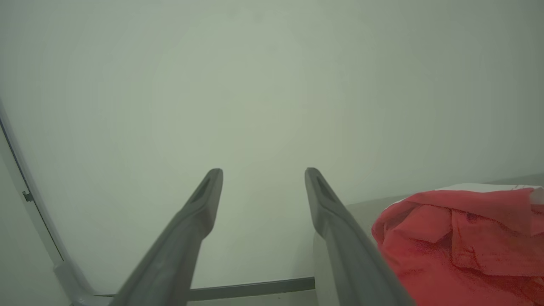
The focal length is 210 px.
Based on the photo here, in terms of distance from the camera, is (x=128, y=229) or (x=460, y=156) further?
(x=128, y=229)

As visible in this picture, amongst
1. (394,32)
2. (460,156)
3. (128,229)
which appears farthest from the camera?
(128,229)

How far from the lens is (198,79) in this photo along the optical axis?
1.754 feet

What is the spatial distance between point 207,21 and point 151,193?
0.51 m

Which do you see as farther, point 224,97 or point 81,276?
point 81,276

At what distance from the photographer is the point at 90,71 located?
1.754 ft

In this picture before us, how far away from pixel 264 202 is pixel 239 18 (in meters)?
0.49

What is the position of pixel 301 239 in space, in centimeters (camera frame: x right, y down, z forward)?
(9.4, 22.6, 66.4)

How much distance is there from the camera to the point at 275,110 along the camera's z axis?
1.814 ft

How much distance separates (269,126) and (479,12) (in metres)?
0.57

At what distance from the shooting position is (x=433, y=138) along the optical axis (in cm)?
55.0

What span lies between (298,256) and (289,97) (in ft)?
1.64

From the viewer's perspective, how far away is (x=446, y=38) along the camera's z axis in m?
0.47

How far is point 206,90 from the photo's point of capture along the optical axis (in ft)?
1.78

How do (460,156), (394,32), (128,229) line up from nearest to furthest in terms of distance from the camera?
(394,32) → (460,156) → (128,229)

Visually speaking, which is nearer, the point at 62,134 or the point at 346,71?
the point at 346,71

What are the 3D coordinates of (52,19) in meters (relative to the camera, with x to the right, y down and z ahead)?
(-0.577, -0.389, 0.491)

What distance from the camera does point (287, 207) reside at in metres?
0.64

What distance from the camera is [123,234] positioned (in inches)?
27.14

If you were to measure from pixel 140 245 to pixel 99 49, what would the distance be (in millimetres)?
603

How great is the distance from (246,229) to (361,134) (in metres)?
0.44

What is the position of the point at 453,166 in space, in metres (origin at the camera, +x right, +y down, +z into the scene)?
(0.511, -0.005, 0.568)

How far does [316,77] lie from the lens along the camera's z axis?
0.52 meters
